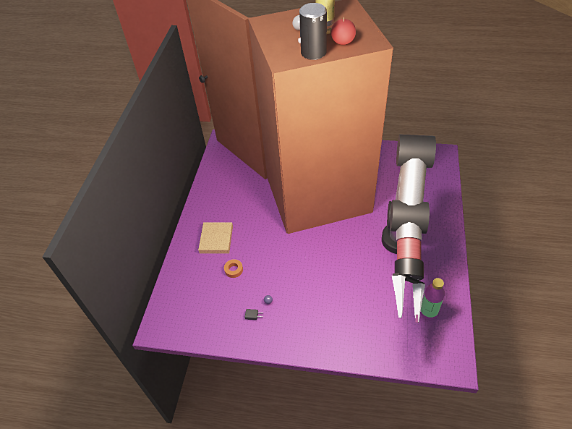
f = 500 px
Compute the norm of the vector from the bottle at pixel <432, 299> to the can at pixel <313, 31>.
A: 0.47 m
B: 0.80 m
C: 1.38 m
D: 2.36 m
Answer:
B
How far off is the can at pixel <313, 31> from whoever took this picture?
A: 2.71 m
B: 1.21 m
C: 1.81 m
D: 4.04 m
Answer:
B
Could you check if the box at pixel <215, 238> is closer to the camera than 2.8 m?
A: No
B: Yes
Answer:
B
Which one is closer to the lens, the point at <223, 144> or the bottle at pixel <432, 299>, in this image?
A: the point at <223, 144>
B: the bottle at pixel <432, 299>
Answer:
B
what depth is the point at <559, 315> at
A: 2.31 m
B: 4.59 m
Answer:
A
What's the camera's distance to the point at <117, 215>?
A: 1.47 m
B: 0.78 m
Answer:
A
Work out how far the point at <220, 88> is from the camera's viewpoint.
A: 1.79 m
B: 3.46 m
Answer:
A
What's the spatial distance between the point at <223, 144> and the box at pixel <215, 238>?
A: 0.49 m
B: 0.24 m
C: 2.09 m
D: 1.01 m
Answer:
A
